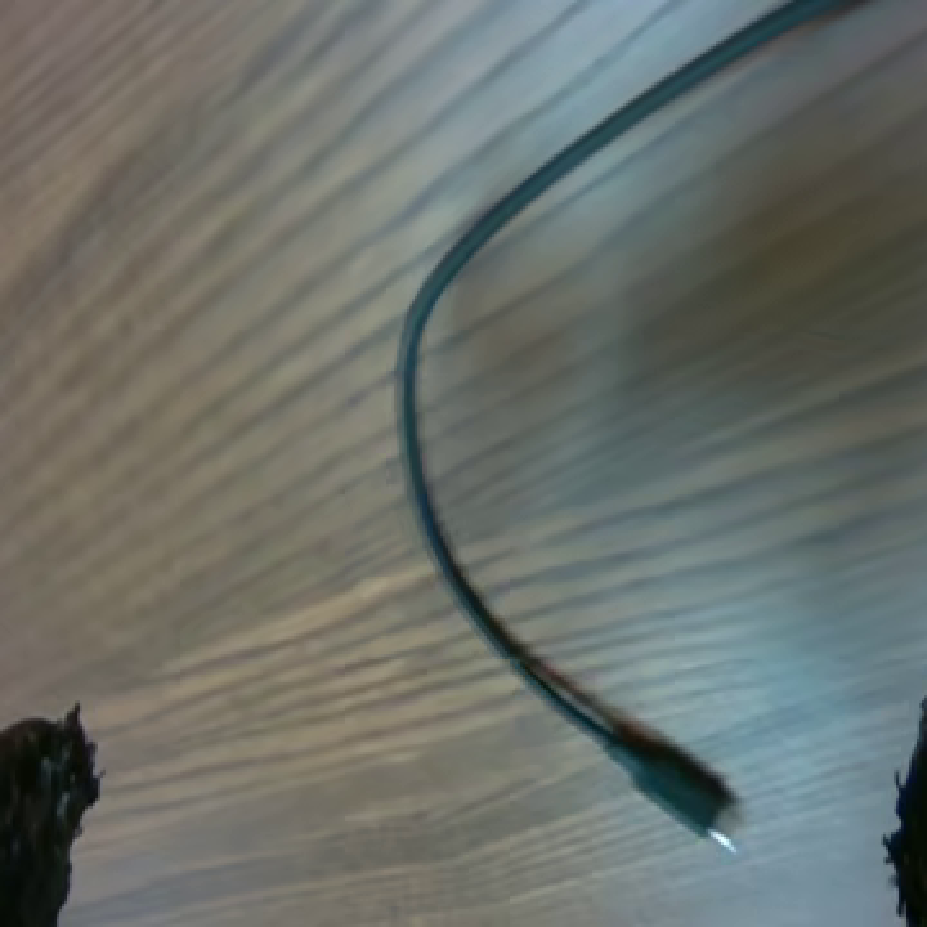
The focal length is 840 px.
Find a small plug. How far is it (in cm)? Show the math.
Pixel: (673, 776)
Opposite edges: (618, 739), (730, 822)
Apparent span = √((730 − 618)² + (822 − 739)²) = 139 px
True span ≈ 3.8 cm
Distance from the camera = focal length × true span / apparent span = 840 × 3.8 / 139 = 23.0 cm
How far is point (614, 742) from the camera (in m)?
0.22
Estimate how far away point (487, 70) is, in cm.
16.7
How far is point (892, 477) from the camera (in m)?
0.18
